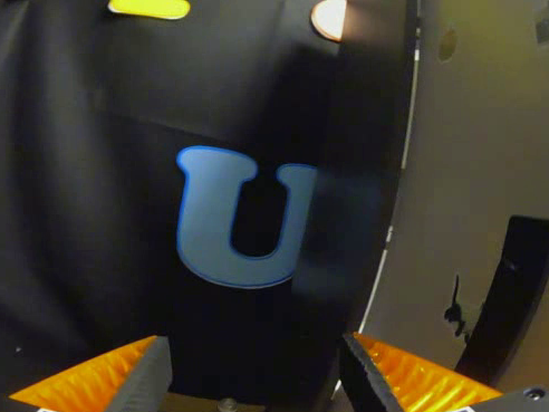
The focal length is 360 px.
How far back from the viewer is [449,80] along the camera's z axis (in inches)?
11.57

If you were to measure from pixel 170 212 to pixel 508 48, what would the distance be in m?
0.629

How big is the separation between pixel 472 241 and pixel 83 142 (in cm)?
66.9

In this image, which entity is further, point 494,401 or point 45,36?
point 45,36

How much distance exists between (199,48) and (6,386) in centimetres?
104.2

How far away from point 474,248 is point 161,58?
2.208ft

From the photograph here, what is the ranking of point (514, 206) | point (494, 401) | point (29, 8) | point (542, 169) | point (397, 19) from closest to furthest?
point (494, 401) → point (542, 169) → point (514, 206) → point (397, 19) → point (29, 8)

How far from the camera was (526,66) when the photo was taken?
0.185 metres

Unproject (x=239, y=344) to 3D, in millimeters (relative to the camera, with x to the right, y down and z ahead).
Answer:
(-73, 350, 734)

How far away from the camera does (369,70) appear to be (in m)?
0.451

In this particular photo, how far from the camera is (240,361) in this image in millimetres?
742

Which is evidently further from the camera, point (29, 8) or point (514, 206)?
point (29, 8)

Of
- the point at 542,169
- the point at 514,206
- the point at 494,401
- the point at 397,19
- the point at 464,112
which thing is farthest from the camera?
the point at 397,19

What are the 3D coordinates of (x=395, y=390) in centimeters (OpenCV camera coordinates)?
(4.1, 7.0, 9.9)

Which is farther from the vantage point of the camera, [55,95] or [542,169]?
[55,95]

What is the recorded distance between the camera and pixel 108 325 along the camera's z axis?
2.215 feet

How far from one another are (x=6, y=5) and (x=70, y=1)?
159 millimetres

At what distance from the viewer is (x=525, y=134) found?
19.2 cm

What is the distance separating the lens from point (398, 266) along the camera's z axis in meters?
0.348

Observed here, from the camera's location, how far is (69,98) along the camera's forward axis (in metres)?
0.596

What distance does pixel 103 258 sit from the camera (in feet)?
2.153

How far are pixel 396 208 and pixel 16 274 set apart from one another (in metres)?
0.732

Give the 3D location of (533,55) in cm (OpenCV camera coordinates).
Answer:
(18.2, -11.0, 17.5)
